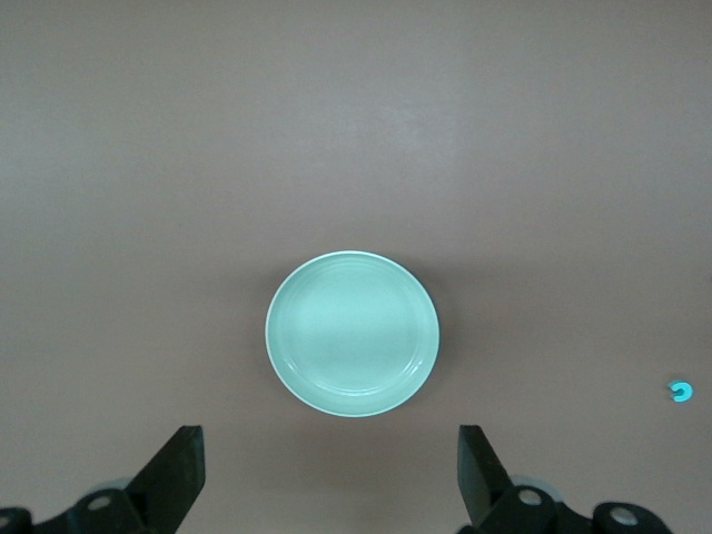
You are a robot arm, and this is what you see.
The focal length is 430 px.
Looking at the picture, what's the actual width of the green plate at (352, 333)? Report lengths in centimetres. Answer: I'd put it at 19.6 cm.
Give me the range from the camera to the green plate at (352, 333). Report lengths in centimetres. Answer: About 50.7 cm.
